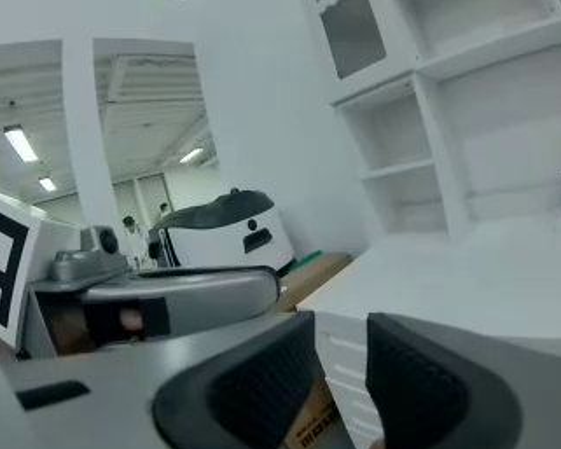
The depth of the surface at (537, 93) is 19.2 inches.
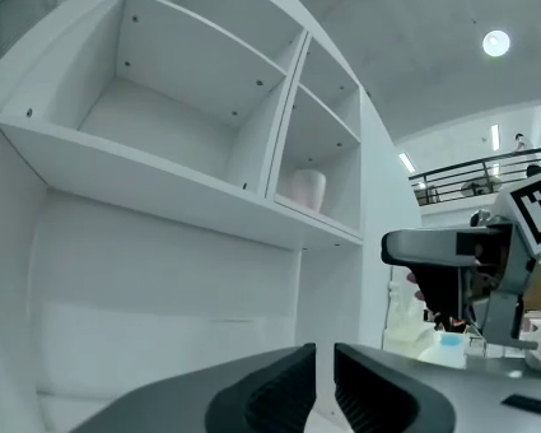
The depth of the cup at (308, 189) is 16.3 inches.
